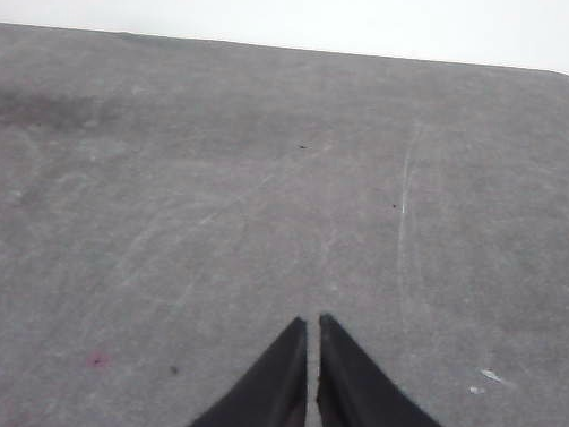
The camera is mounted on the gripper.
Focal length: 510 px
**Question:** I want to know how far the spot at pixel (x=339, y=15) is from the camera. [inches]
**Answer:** Around 26.2 inches.

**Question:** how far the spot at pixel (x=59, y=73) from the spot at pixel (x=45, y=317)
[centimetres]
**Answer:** Somewhere around 36.7 centimetres.

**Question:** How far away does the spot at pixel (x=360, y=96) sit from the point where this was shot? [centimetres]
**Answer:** Its depth is about 56.4 centimetres.

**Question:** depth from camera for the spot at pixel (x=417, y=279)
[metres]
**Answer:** The spot at pixel (x=417, y=279) sits about 0.313 metres away.

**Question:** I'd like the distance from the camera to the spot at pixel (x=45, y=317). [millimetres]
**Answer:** Estimated at 272 millimetres.

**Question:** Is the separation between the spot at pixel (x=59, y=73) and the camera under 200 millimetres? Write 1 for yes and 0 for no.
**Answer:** 0

